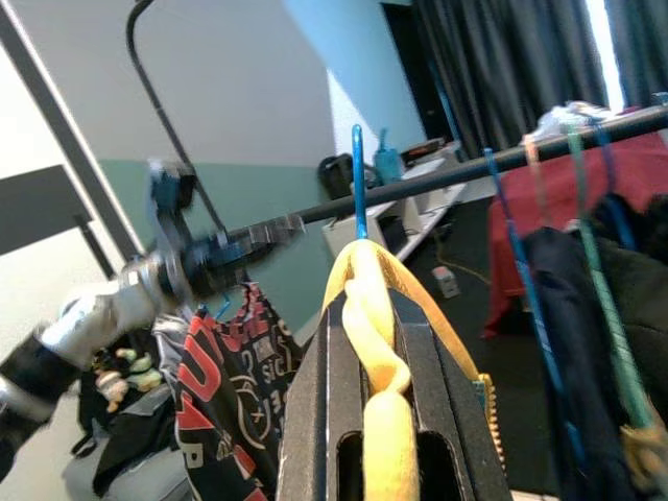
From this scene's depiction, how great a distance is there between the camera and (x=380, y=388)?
7.3 cm

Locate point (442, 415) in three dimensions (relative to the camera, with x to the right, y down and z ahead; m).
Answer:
(0.018, 0.028, 0.067)

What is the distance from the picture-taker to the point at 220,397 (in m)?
0.617

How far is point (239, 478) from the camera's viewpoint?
23.71 inches

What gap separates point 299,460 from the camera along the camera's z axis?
0.062 m

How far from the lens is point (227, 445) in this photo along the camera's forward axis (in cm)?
60.0

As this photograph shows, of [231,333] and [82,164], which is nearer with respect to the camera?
[231,333]

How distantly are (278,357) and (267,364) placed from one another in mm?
38

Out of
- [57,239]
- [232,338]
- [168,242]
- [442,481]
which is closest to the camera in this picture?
[442,481]

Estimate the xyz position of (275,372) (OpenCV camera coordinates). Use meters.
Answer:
(-0.102, 0.230, 0.742)

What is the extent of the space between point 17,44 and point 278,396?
4.259 ft

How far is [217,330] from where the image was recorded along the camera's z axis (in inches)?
25.46

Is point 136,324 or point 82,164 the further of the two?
point 82,164

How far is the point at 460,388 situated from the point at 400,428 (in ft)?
0.048

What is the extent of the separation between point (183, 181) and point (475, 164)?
0.868 feet

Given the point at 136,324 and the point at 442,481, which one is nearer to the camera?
the point at 442,481

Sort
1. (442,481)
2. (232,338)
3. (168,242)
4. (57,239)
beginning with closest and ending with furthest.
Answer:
1. (442,481)
2. (168,242)
3. (232,338)
4. (57,239)

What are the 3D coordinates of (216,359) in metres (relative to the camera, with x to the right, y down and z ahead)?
(-0.174, 0.175, 0.625)

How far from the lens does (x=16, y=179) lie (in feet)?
3.949

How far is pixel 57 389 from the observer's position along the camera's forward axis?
39.1 centimetres

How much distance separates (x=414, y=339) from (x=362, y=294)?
0.013m

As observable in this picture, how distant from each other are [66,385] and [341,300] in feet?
1.391

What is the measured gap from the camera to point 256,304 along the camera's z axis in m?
0.766
